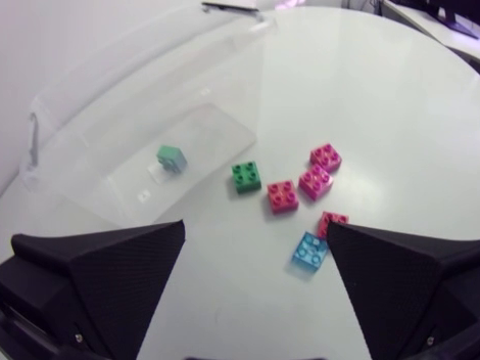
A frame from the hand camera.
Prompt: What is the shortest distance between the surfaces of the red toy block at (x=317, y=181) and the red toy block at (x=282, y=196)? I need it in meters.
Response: 0.011

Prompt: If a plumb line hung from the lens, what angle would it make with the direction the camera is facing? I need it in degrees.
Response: 33

